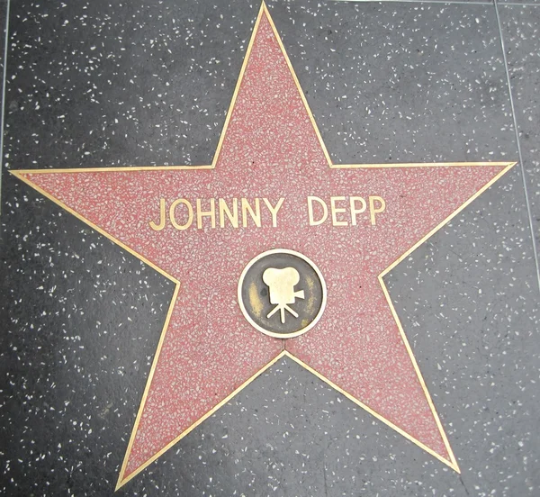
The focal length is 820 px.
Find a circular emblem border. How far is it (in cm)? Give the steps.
Position in the image: (260, 327)
Endpoints: (264, 252), (300, 334)
Span in pixels = sqrt((300 - 264)^2 + (334 - 252)^2) = 90 px
True span ≈ 15.8 cm
Depth = focal length * true span / span in pixels = 820 * 15.8 / 90 = 144.0 cm
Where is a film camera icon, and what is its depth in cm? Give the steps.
Position in the image: (283, 290)
Endpoints: (280, 269), (284, 321)
Span in pixels = sqrt((284 - 280)^2 + (321 - 269)^2) = 52 px
True span ≈ 9.3 cm
Depth = focal length * true span / span in pixels = 820 * 9.3 / 52 = 146.7 cm
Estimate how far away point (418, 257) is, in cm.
149.4
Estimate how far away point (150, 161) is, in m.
1.479
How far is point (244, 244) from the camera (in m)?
1.468
